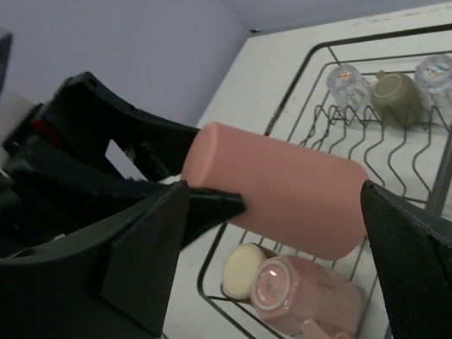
Q1. To be placed on the beige cup located at (395, 99), does the pink mug located at (300, 193) have to go down or up in the frame?
A1. Up

Q2. left or right: which way does the pink mug located at (300, 193) go to reach the beige cup located at (395, 99)?
A2. Right

Q3. If a person carried the beige cup located at (395, 99) to the pink mug located at (300, 193), would they be moving it farther from the camera or closer to the camera?
A3. Closer

